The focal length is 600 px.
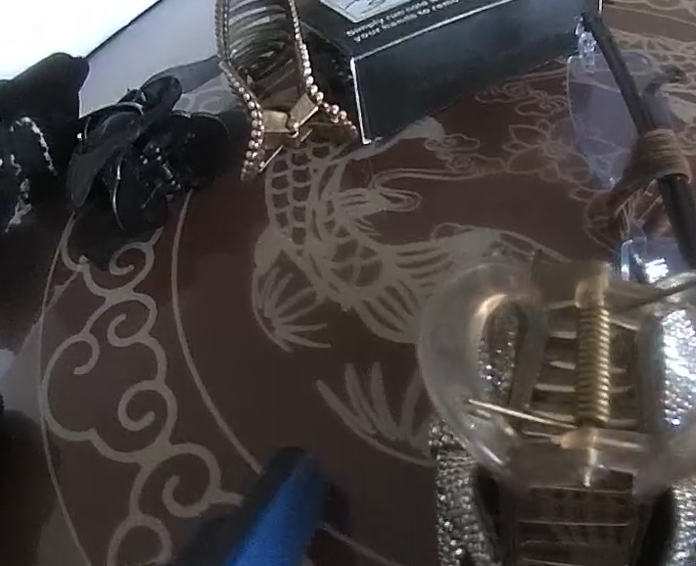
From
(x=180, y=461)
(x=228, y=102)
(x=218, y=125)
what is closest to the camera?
(x=180, y=461)

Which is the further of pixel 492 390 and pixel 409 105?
pixel 409 105

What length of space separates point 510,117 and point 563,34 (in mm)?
43

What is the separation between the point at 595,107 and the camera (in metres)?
0.163

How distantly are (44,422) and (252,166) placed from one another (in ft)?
0.315

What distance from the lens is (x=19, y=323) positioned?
0.184 meters

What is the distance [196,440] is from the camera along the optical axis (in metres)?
0.140

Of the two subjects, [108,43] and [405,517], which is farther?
[108,43]

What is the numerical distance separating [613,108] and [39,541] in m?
0.195

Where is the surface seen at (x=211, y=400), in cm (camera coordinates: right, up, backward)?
(-3.5, -2.8, -14.6)

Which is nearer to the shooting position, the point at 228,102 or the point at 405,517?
the point at 405,517

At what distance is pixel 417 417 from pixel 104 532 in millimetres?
83

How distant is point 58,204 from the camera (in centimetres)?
22.0

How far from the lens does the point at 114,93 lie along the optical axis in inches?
10.56

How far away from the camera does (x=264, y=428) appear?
0.138 meters

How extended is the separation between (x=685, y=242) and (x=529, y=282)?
53mm

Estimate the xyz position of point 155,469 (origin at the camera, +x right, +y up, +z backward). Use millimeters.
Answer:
(-49, -44, -138)

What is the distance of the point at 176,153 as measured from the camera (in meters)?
0.183

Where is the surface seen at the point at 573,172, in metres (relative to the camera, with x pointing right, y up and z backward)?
(0.065, 0.033, -0.165)

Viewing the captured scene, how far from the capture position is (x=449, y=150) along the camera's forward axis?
7.18 inches

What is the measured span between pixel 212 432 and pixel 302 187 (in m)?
0.082

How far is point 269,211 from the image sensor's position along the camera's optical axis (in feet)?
0.604

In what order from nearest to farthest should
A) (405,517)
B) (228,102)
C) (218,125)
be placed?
1. (405,517)
2. (218,125)
3. (228,102)
